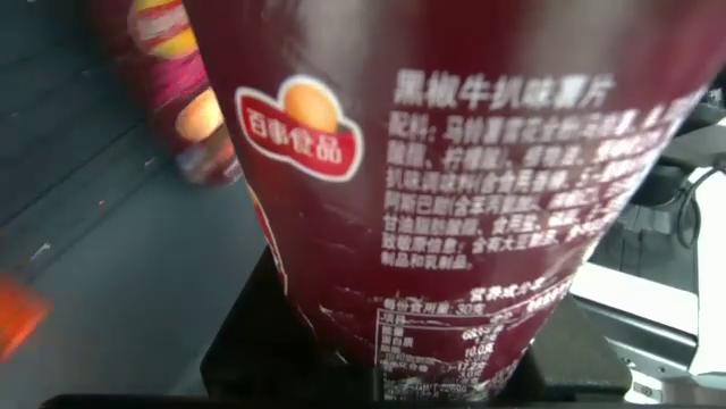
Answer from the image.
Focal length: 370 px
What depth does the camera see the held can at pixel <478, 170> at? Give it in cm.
About 4.0 cm
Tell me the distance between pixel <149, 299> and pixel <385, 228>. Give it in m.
About 0.308 m
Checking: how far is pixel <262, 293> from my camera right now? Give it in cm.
About 8.0 cm
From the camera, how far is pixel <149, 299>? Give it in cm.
About 29.3 cm
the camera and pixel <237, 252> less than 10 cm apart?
Nope
